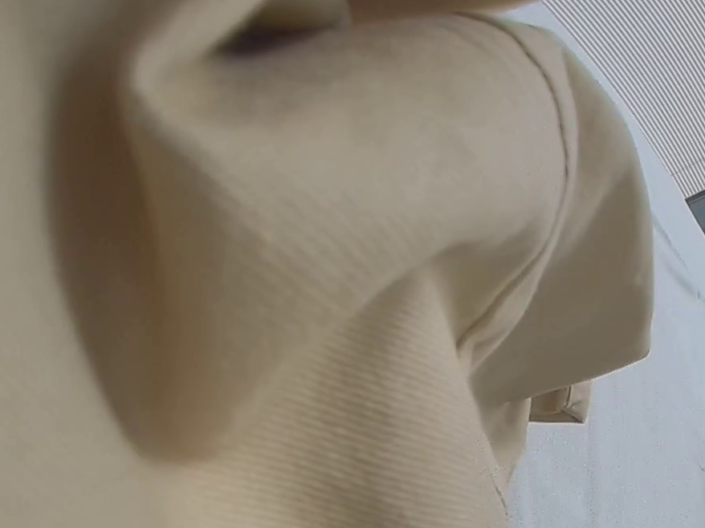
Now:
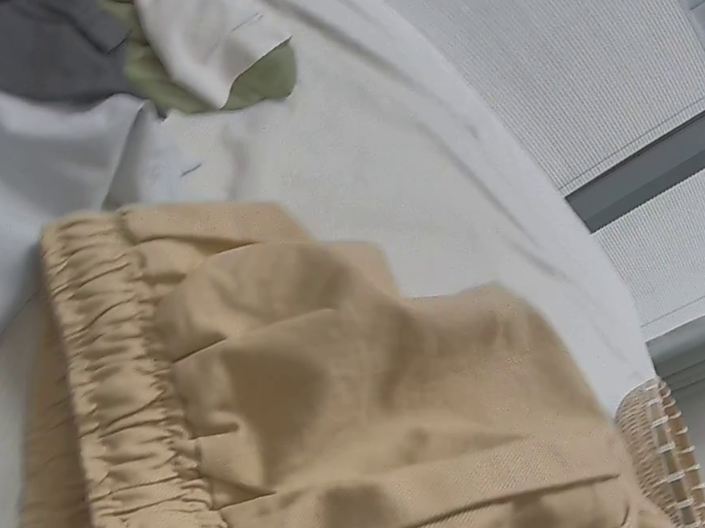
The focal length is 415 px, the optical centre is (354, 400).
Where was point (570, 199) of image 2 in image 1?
[690, 202]
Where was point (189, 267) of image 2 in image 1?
moved
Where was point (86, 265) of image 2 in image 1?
moved
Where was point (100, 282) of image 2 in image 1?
moved
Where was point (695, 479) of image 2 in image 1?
out of view
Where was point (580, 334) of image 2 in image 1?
out of view
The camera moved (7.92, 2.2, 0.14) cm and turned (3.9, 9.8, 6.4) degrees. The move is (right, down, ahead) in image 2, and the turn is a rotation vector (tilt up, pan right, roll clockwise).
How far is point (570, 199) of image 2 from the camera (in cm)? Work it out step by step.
Match in image 1: (690, 202)
Lens distortion: too large to triangulate
Depth ≈ 125.2 cm
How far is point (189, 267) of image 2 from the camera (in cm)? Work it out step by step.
Match in image 1: it moved, so can't triangulate
Depth ≈ 11.9 cm
